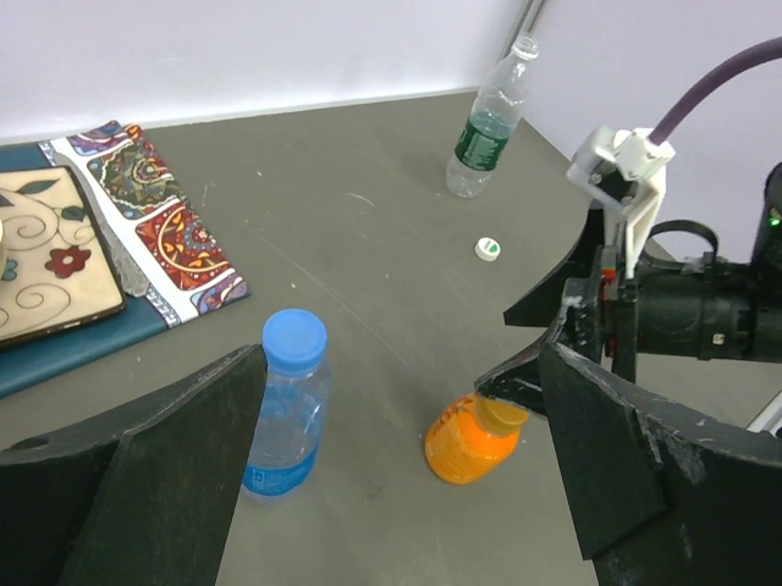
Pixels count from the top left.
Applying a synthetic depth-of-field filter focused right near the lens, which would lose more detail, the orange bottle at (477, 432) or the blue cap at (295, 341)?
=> The orange bottle.
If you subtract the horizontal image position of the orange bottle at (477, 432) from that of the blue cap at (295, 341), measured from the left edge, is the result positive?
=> No.
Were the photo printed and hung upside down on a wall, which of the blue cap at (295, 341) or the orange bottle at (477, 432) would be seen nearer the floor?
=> The blue cap.
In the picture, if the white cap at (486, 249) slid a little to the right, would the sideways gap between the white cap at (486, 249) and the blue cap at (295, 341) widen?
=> Yes.
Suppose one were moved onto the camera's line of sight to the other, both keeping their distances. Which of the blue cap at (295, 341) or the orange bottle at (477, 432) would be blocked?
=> The orange bottle.
